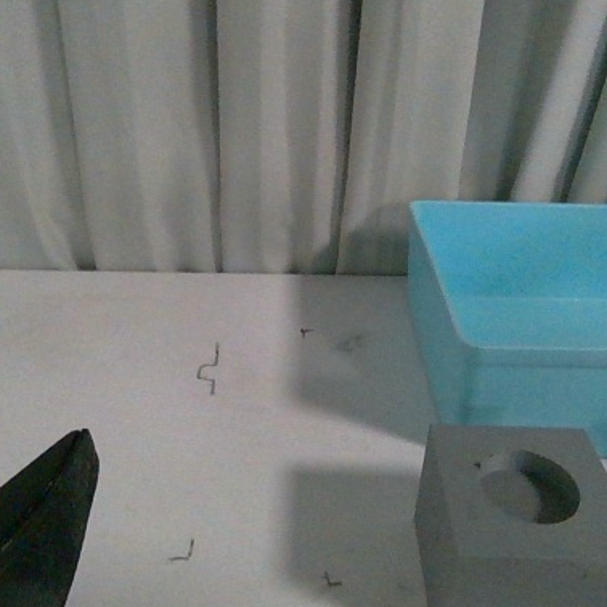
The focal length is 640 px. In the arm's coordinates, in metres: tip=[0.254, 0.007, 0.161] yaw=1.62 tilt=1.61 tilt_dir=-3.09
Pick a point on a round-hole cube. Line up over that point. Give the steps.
Round-hole cube: pixel (522, 556)
Going straight down, the gripper lands: below the image
Gap right in the image ≈ 0.106 m
Gap up in the image ≈ 0.123 m
Image right, in the arm's axes = (cos(yaw), sin(yaw)) = (cos(1.62), sin(1.62)) = (-0.049, 0.999)
Image up, in the arm's axes = (-sin(yaw), cos(yaw)) = (-0.999, -0.049)
Move = gap right * image right + gap up * image up = 0.106 * (-0.049, 0.999) + 0.123 * (-0.999, -0.049) = (-0.128, 0.100) m
New position = tip + move = (0.254, 0.007) + (-0.128, 0.100) = (0.126, 0.107) m
Length of the move = sqrt((-0.128)^2 + 0.100^2) = 0.162 m
Lined up to begin with (within 0.02 m)? 0.162 >= 0.02, so no
